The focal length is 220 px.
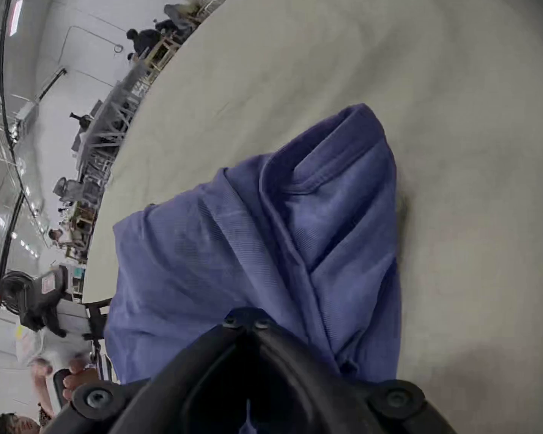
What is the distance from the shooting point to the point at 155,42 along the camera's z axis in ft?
8.245

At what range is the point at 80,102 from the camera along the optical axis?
5793 mm

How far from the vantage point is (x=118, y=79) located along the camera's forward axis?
5443mm

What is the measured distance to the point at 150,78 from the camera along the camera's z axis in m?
3.607

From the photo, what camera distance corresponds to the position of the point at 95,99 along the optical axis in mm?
5889

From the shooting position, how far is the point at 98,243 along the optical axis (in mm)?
830

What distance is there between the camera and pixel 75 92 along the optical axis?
205.75 inches

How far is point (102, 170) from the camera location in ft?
7.008

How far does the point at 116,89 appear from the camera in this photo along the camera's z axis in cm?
105.4
